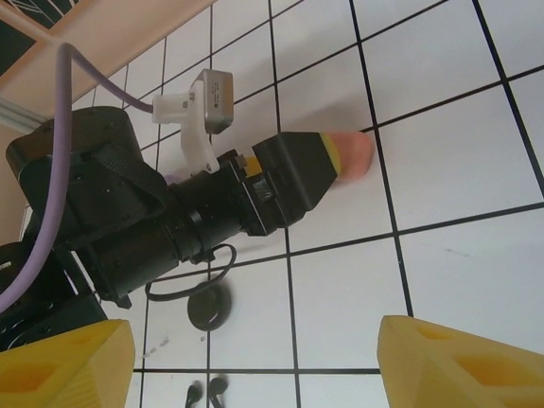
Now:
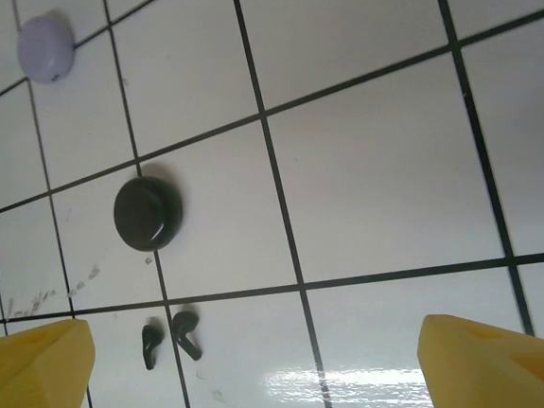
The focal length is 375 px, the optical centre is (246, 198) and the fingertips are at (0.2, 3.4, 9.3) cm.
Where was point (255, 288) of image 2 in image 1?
[267, 368]
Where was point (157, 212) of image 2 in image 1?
[215, 304]
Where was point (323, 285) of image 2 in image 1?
[310, 372]
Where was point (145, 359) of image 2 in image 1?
out of view
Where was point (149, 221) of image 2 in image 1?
[208, 310]
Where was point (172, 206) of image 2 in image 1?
[225, 303]
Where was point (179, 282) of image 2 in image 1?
[219, 357]
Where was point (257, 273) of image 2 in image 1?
[270, 357]
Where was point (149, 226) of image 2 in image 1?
[208, 314]
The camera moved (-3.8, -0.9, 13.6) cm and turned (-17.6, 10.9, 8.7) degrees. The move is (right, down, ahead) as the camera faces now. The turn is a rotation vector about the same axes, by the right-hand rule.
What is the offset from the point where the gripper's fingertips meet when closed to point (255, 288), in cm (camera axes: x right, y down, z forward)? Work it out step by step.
Match in image 1: (267, 368)
Lens distortion: small
Corrected for the turn = (267, 368) rotated by (17.6, -10.9, -8.7) degrees = (211, 244)
Shift in x = 211 − 255 = -44 px
Pixels from centre = 211 − 246 = -35 px
Depth = (focal length × move right − pixels from centre × move ahead) ÷ shift = (375 × (-3.8) − (-35) × 13.6) ÷ (-44) = (-1425 − (-476)) ÷ (-44) = -949 ÷ (-44) = 21.6 cm
Right of the camera = (x − centre x) × depth ÷ focal length = (255 − 246) × 21.6 ÷ 375 = 0.5 cm
Down from the camera = (y − centre y) × depth ÷ focal length = (288 − 198) × 21.6 ÷ 375 = 5.2 cm
From the fingertips = (right, down, depth) − fingertips = (0.5, 5.2, 21.6) − (0.2, 3.4, 9.3) = (0.3, 1.8, 12.3) cm
Is that point where the fingertips would close? no
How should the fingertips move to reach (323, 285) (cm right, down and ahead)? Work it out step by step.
Match in image 1: (310, 372)
Lens distortion: small
Corrected for the turn = (310, 372) rotated by (17.6, -10.9, -8.7) degrees = (250, 239)
Shift in x = 250 − 323 = -73 px
Pixels from centre = 250 − 246 = 4 px
Depth = (focal length × move right − pixels from centre × move ahead) ÷ shift = (375 × (-3.8) − 4 × 13.6) ÷ (-73) = (-1425 − 54.4) ÷ (-73) = -1479.4 ÷ (-73) = 20.3 cm
Right of the camera = (x − centre x) × depth ÷ focal length = (323 − 246) × 20.3 ÷ 375 = 4.2 cm
Down from the camera = (y − centre y) × depth ÷ focal length = (285 − 198) × 20.3 ÷ 375 = 4.7 cm
From the fingertips = (right, down, depth) − fingertips = (4.2, 4.7, 20.3) − (0.2, 3.4, 9.3) = (4.0, 1.3, 11.0) cm
Is that point where the fingertips would close? no
